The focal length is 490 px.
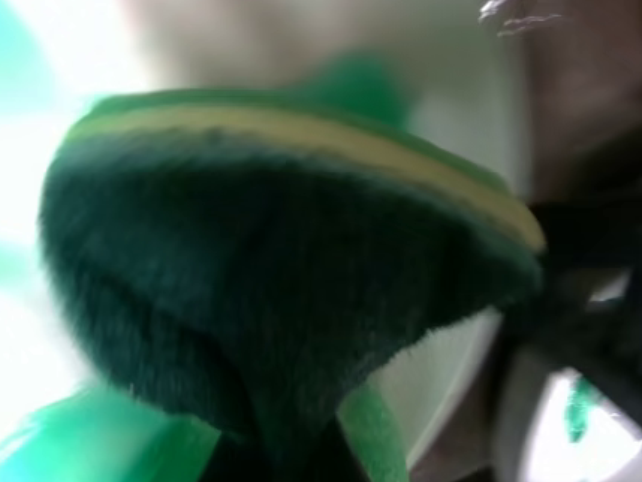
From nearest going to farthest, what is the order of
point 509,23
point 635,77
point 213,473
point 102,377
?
point 213,473 → point 102,377 → point 509,23 → point 635,77

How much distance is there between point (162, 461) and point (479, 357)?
0.361ft

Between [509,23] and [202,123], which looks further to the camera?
[509,23]

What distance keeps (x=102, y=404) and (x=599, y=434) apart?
0.674 ft

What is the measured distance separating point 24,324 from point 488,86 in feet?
0.373

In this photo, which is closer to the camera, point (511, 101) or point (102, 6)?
point (102, 6)

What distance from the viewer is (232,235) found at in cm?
8.3

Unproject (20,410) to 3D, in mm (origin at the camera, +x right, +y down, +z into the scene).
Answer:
(-60, 34, 92)

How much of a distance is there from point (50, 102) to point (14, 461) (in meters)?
0.075

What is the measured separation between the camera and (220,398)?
0.253 feet

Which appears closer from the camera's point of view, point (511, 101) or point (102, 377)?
point (102, 377)

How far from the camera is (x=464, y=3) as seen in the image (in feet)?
0.353

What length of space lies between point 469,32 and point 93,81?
0.263 feet

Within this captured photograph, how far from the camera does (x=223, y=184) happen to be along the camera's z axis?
0.082 meters

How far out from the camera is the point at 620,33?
0.446ft

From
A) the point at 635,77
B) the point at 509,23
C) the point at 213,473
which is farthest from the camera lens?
the point at 635,77

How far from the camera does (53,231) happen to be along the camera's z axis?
8.1cm

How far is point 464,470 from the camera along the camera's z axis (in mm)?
204

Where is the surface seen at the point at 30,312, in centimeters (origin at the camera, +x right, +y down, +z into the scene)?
(-5.3, 1.3, 8.5)

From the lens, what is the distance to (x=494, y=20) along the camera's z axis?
0.371ft

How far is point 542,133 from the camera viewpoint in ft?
0.454

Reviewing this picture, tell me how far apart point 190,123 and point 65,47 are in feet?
0.071

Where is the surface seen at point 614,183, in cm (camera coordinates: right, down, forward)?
(9.6, -1.9, 16.6)
